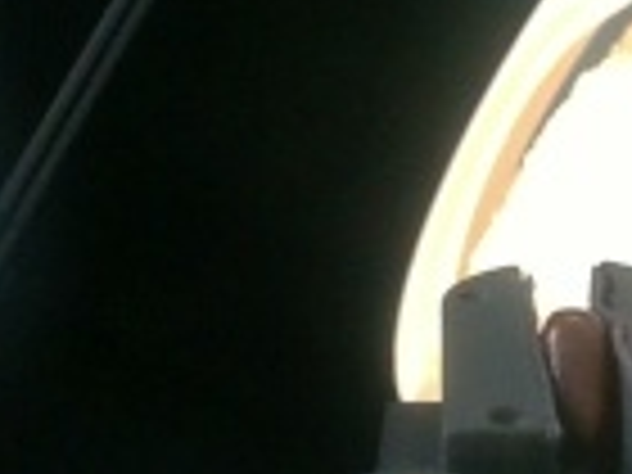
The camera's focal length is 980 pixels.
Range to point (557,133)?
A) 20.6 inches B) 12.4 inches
B

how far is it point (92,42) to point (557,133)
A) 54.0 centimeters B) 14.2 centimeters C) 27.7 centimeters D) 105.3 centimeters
D

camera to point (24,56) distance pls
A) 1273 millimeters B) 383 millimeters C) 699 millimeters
A

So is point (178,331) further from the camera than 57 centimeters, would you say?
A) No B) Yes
B

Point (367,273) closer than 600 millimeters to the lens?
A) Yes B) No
B

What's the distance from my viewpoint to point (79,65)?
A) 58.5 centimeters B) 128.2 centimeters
B

